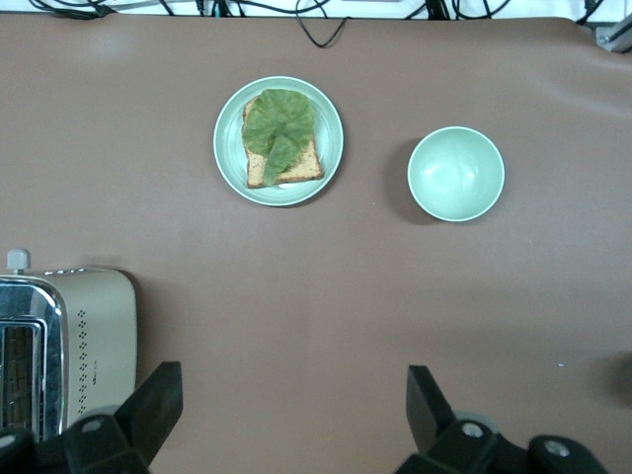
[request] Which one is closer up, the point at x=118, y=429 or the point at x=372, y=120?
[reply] point at x=118, y=429
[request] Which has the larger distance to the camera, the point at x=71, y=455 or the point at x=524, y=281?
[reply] point at x=524, y=281
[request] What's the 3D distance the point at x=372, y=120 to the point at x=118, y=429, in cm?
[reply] 56.9
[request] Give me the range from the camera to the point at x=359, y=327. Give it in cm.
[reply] 59.9
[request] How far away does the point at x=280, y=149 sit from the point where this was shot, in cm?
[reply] 56.7
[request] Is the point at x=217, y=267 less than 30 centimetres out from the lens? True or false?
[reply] False
